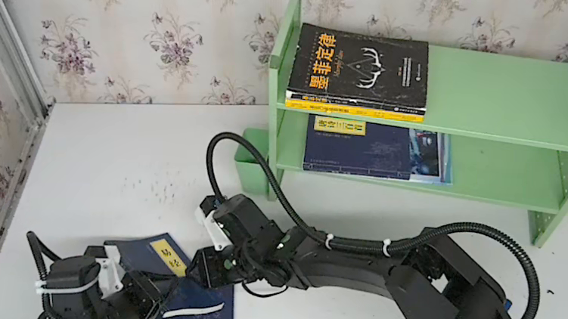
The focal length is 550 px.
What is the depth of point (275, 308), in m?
0.92
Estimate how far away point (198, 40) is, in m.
1.18
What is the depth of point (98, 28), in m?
1.15
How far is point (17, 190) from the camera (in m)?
1.14
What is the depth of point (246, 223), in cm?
77.7
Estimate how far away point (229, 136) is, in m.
0.79
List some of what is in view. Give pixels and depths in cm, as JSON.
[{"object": "dark blue thick book", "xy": [368, 147], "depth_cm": 97.7}]
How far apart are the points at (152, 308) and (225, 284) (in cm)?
13.1
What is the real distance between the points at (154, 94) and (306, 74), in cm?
52.0
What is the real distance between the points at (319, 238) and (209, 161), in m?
0.23
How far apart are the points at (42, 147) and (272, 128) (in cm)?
55.8
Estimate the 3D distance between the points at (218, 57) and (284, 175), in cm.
30.4
